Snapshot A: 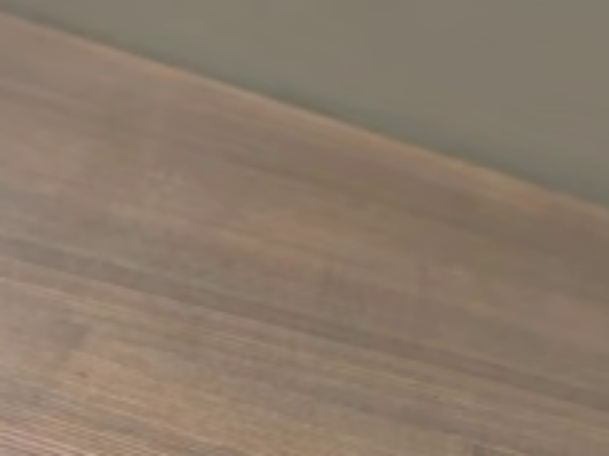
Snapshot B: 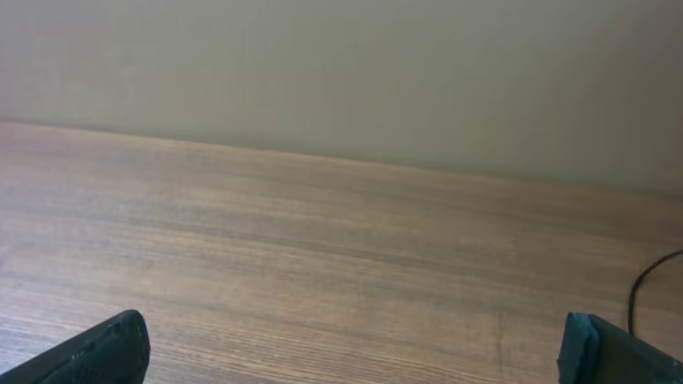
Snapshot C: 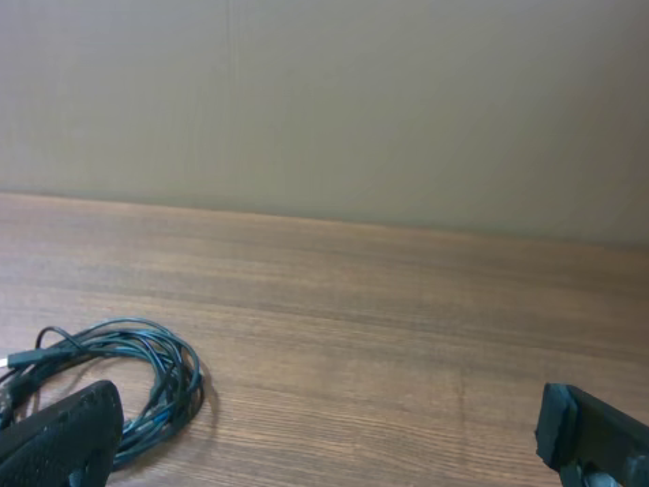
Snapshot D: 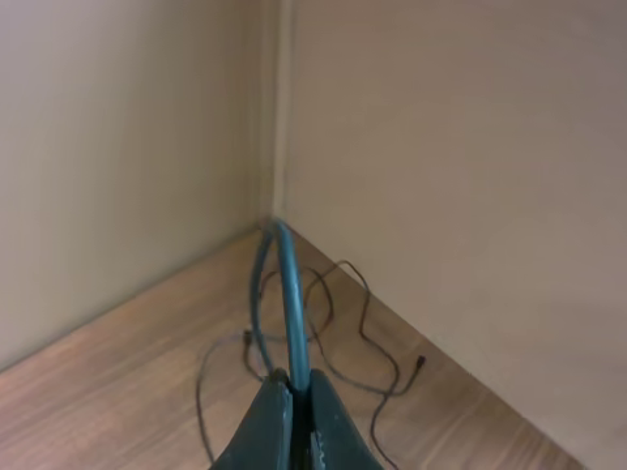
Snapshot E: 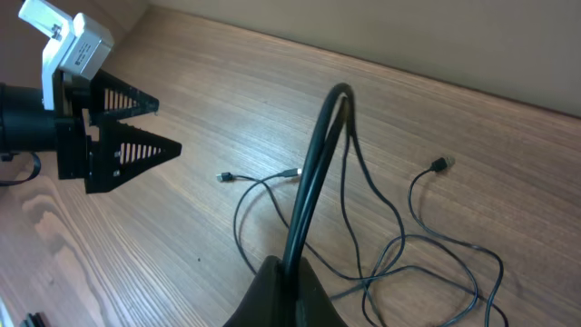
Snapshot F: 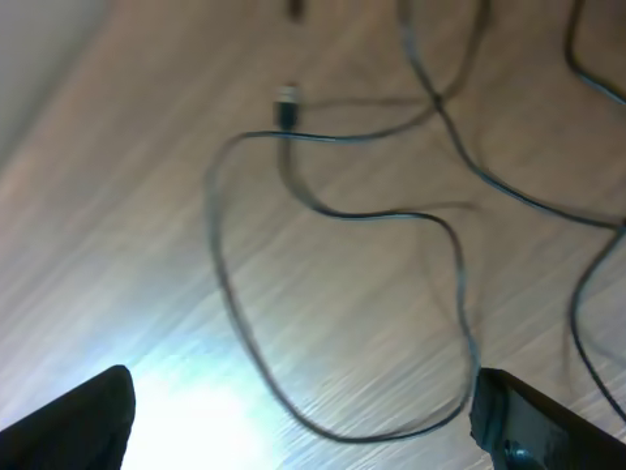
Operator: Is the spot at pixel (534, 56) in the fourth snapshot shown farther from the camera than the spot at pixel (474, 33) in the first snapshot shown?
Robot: Nope.
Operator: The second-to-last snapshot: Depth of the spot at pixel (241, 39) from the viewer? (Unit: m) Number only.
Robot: 0.666
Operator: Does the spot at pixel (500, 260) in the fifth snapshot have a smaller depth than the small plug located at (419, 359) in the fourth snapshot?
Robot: Yep.
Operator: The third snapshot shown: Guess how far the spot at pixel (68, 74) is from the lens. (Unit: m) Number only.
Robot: 0.612
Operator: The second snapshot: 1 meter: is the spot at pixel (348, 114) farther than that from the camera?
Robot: Nope.
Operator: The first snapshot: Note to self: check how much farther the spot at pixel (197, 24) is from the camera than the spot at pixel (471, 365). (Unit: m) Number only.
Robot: 0.188
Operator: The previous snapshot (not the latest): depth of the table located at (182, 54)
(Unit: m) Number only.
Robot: 0.724
